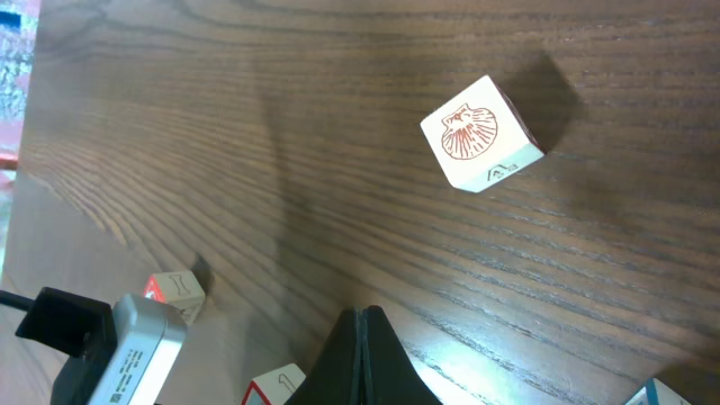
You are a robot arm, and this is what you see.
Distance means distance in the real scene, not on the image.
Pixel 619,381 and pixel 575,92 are 10.3 cm apart.
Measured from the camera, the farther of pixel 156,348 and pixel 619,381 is pixel 156,348.
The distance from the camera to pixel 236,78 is 26.7 cm.
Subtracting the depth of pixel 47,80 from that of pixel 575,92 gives -44.0 cm.
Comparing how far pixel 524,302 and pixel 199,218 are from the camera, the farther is pixel 199,218.
